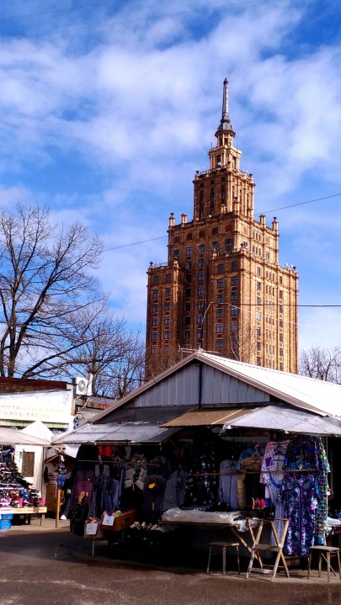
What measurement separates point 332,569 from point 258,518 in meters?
1.86

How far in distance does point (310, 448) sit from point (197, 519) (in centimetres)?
257

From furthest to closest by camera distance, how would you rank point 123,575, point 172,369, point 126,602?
point 172,369
point 123,575
point 126,602

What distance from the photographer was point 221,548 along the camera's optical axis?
14.7 metres

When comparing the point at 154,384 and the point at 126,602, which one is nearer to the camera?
the point at 126,602

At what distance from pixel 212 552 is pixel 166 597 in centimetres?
453

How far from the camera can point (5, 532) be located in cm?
1899

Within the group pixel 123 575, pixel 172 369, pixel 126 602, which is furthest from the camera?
pixel 172 369

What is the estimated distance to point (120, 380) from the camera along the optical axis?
180 ft

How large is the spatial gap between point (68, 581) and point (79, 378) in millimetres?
15252

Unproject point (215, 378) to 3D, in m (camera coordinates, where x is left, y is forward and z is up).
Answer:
(-1.04, 15.91, -1.75)

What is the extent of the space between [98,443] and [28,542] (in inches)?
132

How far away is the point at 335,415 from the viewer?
14021 millimetres

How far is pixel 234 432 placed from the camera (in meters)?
14.6

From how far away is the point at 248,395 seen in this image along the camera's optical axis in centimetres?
1522

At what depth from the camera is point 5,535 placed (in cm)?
1817

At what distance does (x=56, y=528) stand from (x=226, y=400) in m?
8.06

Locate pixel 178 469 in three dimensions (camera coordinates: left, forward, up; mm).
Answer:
(-170, 15561, -3758)

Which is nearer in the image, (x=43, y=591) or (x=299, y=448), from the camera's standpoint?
(x=43, y=591)

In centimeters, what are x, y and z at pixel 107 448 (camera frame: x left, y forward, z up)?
(156, 1713, -364)

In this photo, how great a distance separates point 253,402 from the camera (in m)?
15.1

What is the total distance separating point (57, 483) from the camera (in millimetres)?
22867

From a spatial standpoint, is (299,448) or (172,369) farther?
(172,369)
